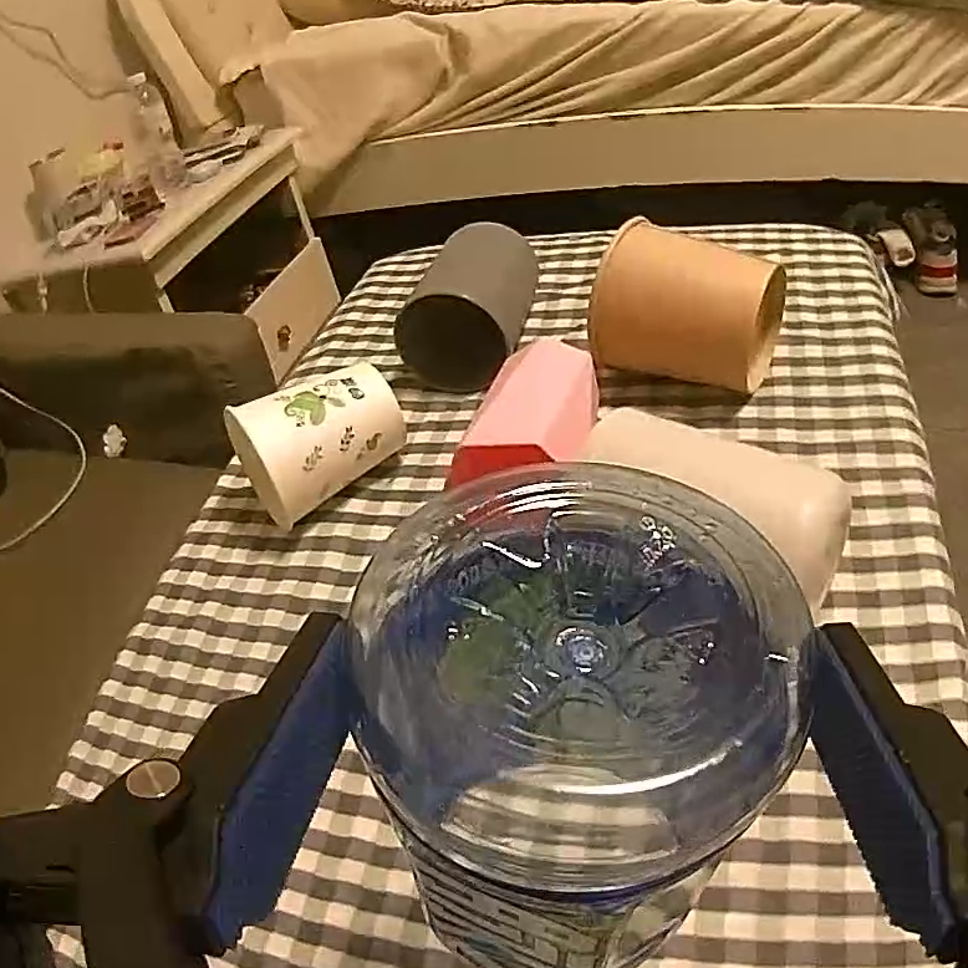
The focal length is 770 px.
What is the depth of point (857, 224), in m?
1.389
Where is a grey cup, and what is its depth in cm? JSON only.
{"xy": [462, 317], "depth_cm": 43.0}
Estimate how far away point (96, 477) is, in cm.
78.9
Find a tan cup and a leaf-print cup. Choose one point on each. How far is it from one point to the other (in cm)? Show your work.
Tan cup: at (683, 306), depth: about 38.1 cm
Leaf-print cup: at (304, 441), depth: about 35.6 cm
Gap across the image: about 19.8 cm
Depth gap = 38.1 - 35.6 = 2.5 cm
Straight-line distance = sqrt(gap across the image^2 + depth gap^2) = sqrt(19.8^2 + 2.5^2) = 20.0 cm
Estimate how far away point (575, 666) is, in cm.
10.7
